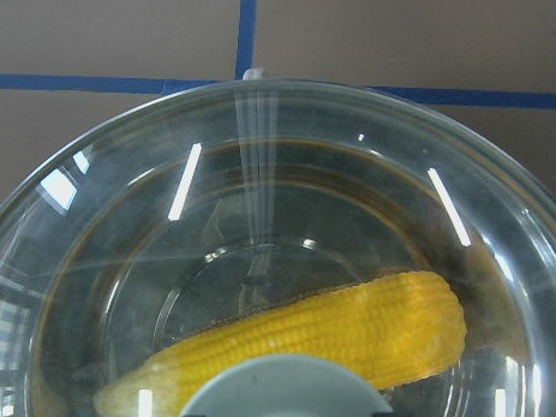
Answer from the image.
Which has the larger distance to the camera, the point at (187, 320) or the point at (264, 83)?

The point at (187, 320).

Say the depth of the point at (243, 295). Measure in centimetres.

26 cm.

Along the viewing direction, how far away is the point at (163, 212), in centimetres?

24 cm.

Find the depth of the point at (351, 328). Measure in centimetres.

25 cm.

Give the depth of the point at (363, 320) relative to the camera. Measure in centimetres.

25 cm.

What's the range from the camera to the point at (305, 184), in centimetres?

24 cm.

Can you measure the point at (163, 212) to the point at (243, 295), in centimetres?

6 cm.

